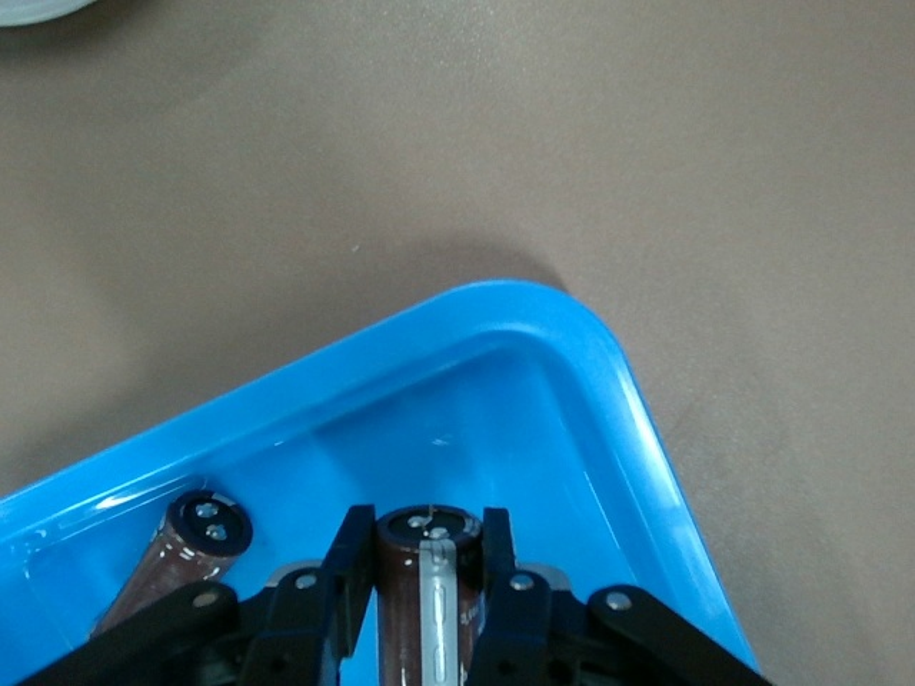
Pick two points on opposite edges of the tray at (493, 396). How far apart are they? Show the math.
Actual size ≈ 19.3 cm
Edges: (27, 488), (672, 473)
Apparent size = √((672 - 27)² + (488 - 473)²) = 645 px
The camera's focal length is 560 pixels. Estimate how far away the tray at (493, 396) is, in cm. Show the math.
Depth = focal length · actual size / apparent size = 560 · 19.3 / 645 = 16.8 cm
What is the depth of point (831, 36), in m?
0.155
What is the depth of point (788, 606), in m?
0.189
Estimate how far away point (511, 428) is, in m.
0.183
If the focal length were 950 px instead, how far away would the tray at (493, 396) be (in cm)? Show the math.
Depth = focal length · actual size / apparent size = 950 · 19.3 / 645 = 28.4 cm
